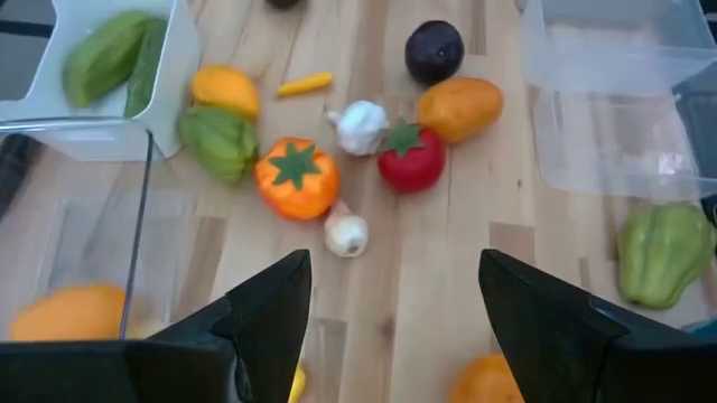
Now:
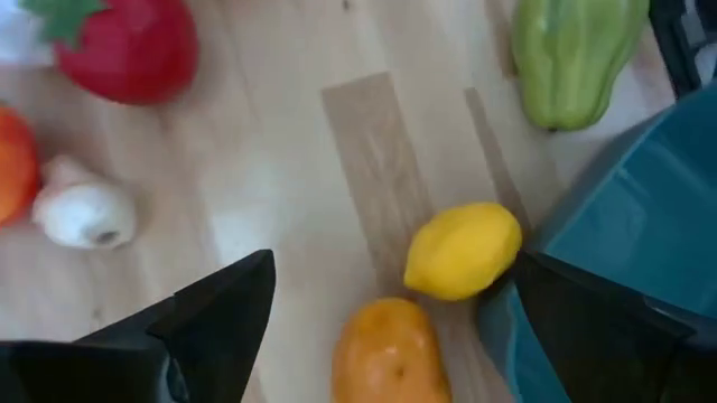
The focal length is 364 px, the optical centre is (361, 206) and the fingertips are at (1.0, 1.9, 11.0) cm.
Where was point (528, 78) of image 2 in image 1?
[625, 263]
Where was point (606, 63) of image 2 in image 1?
[680, 272]
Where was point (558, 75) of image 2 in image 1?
[647, 267]
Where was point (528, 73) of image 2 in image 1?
[626, 260]
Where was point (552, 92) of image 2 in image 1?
[641, 276]
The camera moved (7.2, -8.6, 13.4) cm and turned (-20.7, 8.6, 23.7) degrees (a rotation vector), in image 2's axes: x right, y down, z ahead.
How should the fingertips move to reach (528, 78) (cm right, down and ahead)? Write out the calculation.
In image 1: (625, 263)
Lens distortion: small
Corrected for the turn = (625, 263) rotated by (20.7, -8.6, -23.7) degrees = (537, 37)
Disparity in y = 37 − 78 = -41 px
Pixels from centre = 37 − 206 = -169 px
Depth = (focal length × move down − pixels from centre × move ahead) ÷ disparity = (364 × (-8.6) − (-169) × 13.4) ÷ (-41) = (-3130.4 − (-2264.6)) ÷ (-41) = -865.8 ÷ (-41) = 21.1 cm
Right of the camera = (x − centre x) × depth ÷ focal length = (528 − 361) × 21.1 ÷ 364 = 9.7 cm
Down from the camera = (y − centre y) × depth ÷ focal length = (78 − 206) × 21.1 ÷ 364 = -7.4 cm
From the fingertips = (right, down, depth) − fingertips = (9.7, -7.4, 21.1) − (1.0, 1.9, 11.0) = (8.7, -9.3, 10.1) cm
Between the fingers? no
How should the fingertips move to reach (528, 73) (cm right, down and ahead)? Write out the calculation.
In image 1: (626, 260)
Lens distortion: small
Corrected for the turn = (626, 260) rotated by (20.7, -8.6, -23.7) degrees = (537, 33)
Disparity in y = 33 − 73 = -40 px
Pixels from centre = 33 − 206 = -173 px
Depth = (focal length × move down − pixels from centre × move ahead) ÷ disparity = (364 × (-8.6) − (-173) × 13.4) ÷ (-40) = (-3130.4 − (-2318.2)) ÷ (-40) = -812.2 ÷ (-40) = 20.3 cm
Right of the camera = (x − centre x) × depth ÷ focal length = (528 − 361) × 20.3 ÷ 364 = 9.3 cm
Down from the camera = (y − centre y) × depth ÷ focal length = (73 − 206) × 20.3 ÷ 364 = -7.4 cm
From the fingertips = (right, down, depth) − fingertips = (9.3, -7.4, 20.3) − (1.0, 1.9, 11.0) = (8.3, -9.3, 9.3) cm
Between the fingers? no
